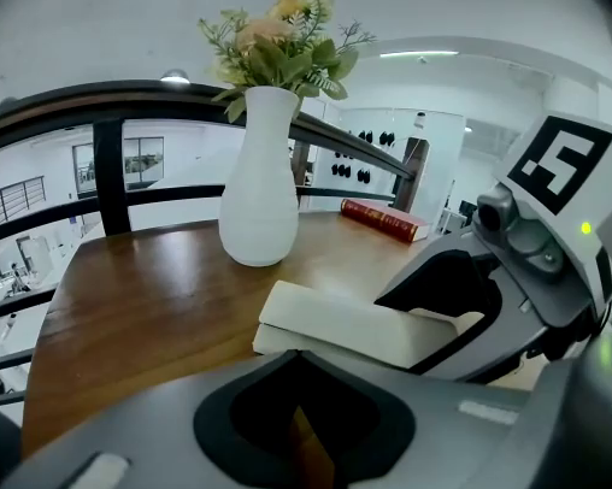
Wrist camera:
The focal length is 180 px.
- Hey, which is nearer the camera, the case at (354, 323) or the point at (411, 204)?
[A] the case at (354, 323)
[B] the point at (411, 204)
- A
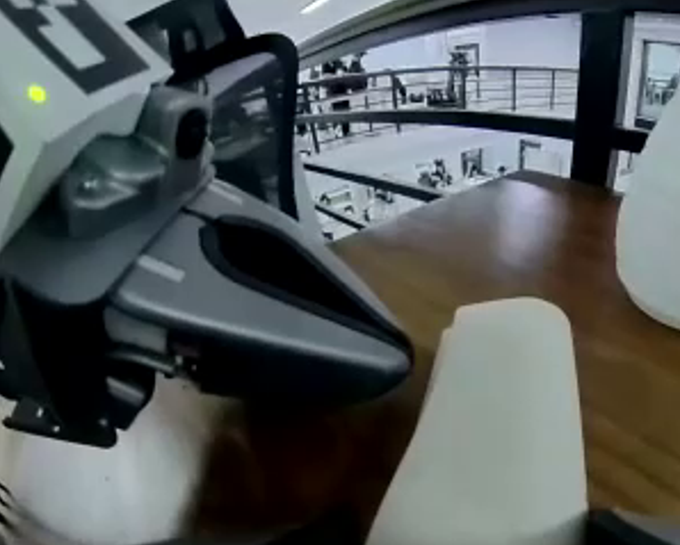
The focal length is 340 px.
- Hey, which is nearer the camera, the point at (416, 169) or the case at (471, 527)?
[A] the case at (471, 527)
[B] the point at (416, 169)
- A
